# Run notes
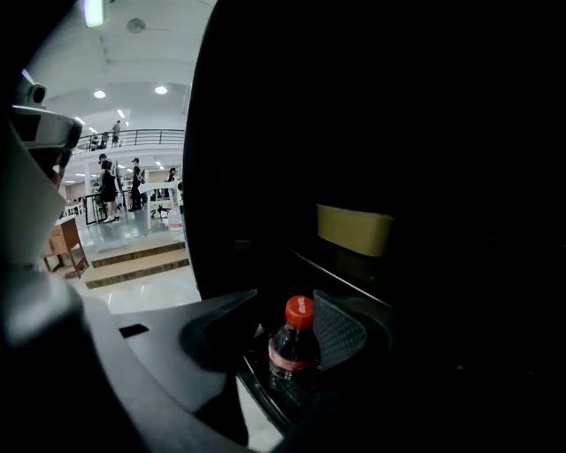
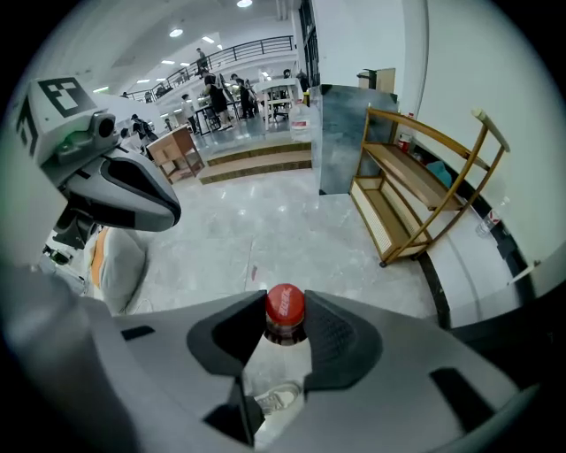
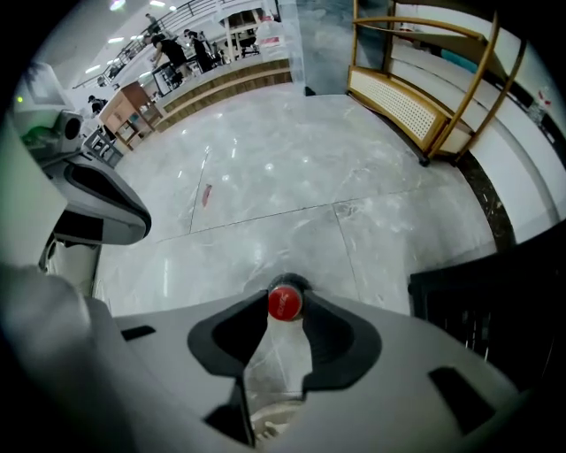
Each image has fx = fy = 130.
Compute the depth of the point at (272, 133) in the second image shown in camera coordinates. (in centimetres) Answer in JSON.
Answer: {"value_cm": 181.6}
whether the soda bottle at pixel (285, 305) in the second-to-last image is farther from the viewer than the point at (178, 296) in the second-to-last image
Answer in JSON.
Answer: {"value": false}
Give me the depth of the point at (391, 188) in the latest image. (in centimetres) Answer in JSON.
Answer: {"value_cm": 31.5}
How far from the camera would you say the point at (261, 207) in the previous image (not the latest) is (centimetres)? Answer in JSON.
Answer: {"value_cm": 114.6}
